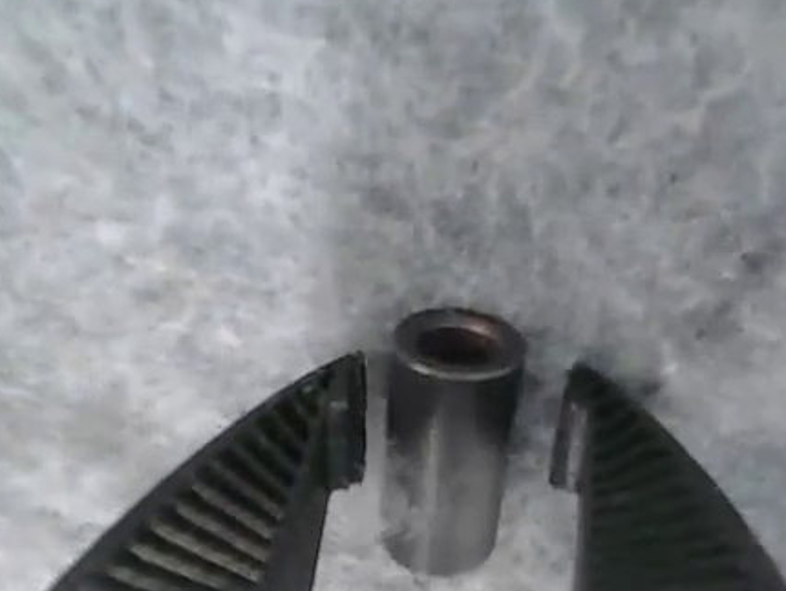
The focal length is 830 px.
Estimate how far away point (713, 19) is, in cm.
10.2
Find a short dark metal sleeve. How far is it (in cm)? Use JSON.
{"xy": [456, 366], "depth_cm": 10.7}
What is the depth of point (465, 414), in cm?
10.7
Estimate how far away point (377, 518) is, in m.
0.14
